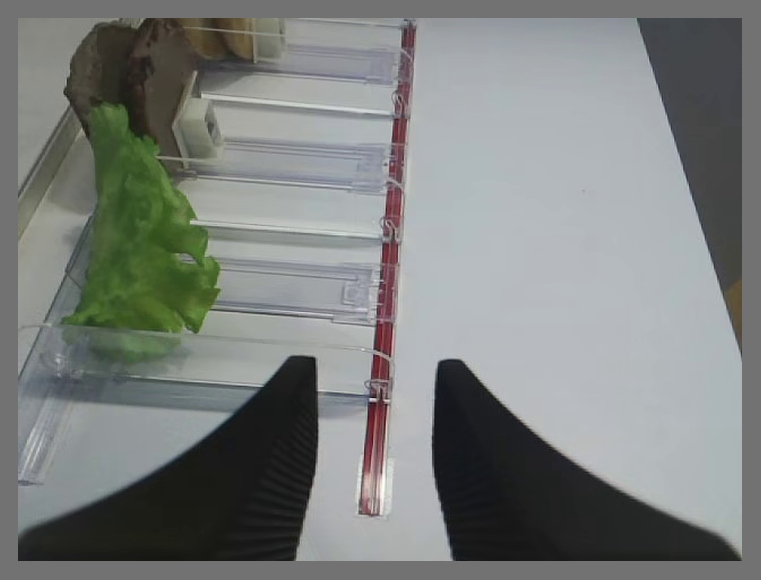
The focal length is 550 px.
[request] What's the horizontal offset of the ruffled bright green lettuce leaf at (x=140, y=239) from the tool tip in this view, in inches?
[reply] Around 4.4 inches to the left.
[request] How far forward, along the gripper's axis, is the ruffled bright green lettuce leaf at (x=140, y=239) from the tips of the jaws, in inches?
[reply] The ruffled bright green lettuce leaf at (x=140, y=239): 5.6 inches.
